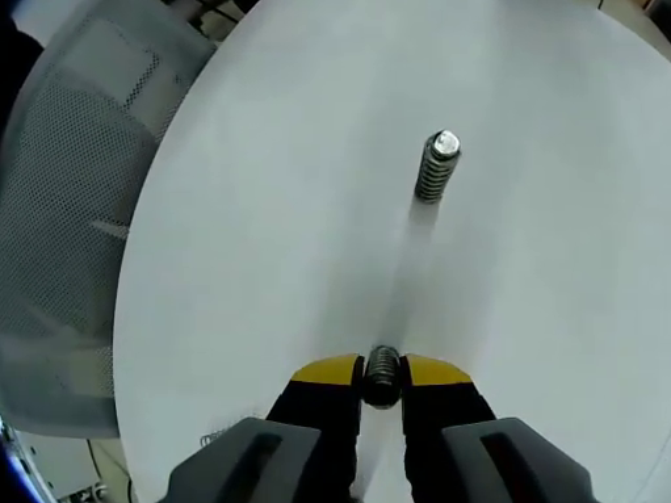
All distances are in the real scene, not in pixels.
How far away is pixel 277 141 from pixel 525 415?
243 mm

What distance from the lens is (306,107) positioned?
178 mm

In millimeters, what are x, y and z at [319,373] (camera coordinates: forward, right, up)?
(94, -7, -44)

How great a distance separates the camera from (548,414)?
11.6 centimetres

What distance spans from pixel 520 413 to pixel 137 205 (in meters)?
0.326

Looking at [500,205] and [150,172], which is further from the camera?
[150,172]

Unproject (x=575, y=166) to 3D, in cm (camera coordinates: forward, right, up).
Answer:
(13.5, 16.8, 6.0)

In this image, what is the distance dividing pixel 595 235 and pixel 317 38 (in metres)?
0.271

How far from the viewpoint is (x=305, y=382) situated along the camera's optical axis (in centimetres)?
8.7

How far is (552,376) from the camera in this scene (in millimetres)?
120

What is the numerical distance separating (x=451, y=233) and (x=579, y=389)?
144mm

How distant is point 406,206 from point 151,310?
0.653ft

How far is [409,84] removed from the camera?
0.167 metres

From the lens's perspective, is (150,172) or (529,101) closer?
(529,101)

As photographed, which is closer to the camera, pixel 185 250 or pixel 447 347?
pixel 447 347

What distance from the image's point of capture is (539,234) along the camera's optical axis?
0.445ft

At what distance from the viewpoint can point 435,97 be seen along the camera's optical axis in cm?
16.2

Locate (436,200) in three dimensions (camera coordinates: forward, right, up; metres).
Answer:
(0.149, 0.057, 0.029)

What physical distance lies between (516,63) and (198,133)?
270 millimetres

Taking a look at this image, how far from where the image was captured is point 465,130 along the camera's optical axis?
154 millimetres

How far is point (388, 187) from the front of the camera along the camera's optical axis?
0.158 metres
